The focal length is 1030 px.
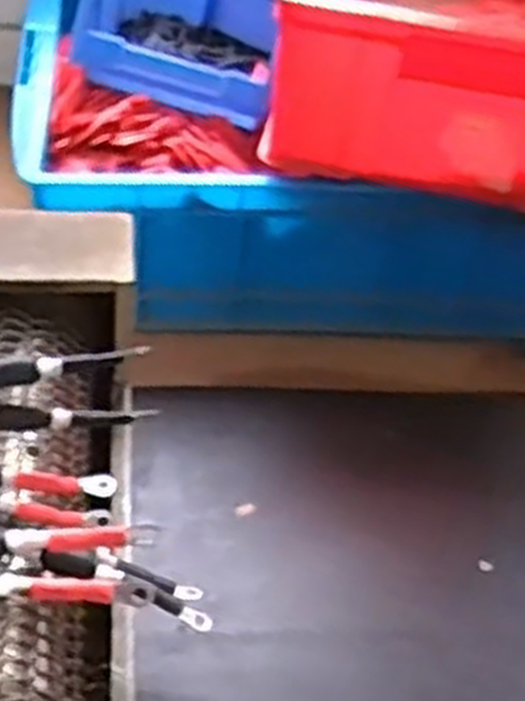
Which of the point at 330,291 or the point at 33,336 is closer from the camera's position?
the point at 33,336

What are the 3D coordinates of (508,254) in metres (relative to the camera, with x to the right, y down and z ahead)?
(0.208, -0.078, 0.907)

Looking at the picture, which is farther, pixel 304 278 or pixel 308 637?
pixel 304 278

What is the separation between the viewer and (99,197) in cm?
84.4

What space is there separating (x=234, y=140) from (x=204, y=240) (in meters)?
0.104

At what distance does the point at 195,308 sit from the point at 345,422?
173mm

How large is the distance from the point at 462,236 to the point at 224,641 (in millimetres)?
402

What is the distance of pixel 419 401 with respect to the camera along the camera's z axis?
899 mm

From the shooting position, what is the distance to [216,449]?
839mm

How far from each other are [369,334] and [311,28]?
0.295 metres

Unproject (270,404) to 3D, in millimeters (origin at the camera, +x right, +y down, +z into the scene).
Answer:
(6, 47, 876)

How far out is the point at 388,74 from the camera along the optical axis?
30.89 inches

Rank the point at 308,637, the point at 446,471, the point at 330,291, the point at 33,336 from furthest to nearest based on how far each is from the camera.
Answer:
the point at 330,291, the point at 446,471, the point at 308,637, the point at 33,336

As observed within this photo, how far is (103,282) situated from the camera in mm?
646

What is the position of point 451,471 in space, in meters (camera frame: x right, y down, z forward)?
(0.155, 0.100, 0.846)

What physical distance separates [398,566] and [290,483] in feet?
0.362

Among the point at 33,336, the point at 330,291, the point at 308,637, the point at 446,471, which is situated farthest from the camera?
the point at 330,291

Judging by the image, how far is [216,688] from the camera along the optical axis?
0.688 meters

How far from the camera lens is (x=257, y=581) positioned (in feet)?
2.485

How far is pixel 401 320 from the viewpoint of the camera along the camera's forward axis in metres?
0.958

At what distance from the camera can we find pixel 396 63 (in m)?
0.777

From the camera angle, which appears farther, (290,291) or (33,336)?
(290,291)

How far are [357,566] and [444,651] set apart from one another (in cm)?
9.3
